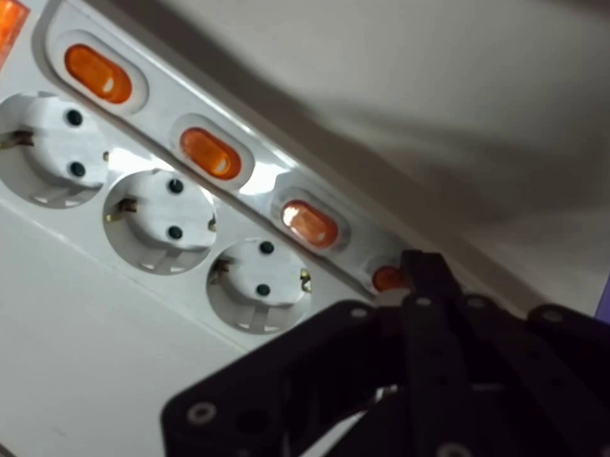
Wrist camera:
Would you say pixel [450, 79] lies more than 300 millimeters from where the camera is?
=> No
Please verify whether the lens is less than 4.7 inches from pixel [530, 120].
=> No
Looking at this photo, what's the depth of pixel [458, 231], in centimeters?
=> 20.6 centimeters
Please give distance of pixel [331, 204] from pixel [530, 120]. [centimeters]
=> 9.3 centimeters
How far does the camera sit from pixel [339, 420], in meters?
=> 0.115 meters
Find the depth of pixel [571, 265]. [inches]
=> 8.2 inches
